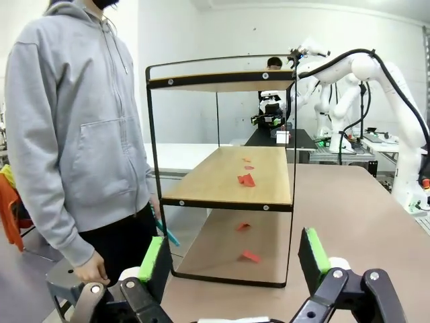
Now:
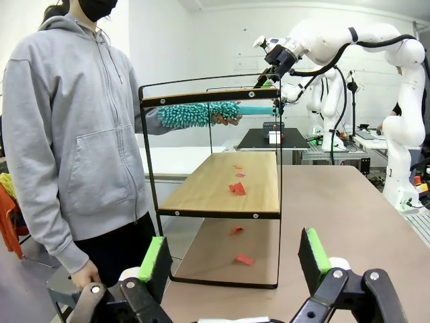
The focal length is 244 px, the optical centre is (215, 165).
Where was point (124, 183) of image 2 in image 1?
[126, 174]
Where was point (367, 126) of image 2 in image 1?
[374, 130]
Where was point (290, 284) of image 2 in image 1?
[300, 283]
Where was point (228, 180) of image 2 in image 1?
[237, 172]
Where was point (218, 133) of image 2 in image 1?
[225, 132]
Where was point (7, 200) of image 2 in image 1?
[9, 191]
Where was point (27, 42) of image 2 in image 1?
[35, 26]
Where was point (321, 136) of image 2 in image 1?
[329, 138]
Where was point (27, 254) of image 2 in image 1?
[28, 247]
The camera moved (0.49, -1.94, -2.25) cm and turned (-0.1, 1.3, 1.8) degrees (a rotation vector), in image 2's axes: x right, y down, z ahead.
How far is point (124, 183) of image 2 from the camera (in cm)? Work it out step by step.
In image 1: (126, 174)
Lens distortion: small
With the camera's turn undone = (126, 174) rotated by (0.1, -1.3, -1.8) degrees = (120, 177)
Disparity in y = 177 - 183 = -6 px, too small to triangulate
Estimated depth ≈ 62.1 cm
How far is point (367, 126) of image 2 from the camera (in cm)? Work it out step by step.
In image 1: (374, 130)
Lens distortion: too large to triangulate
Estimated depth ≈ 249.4 cm
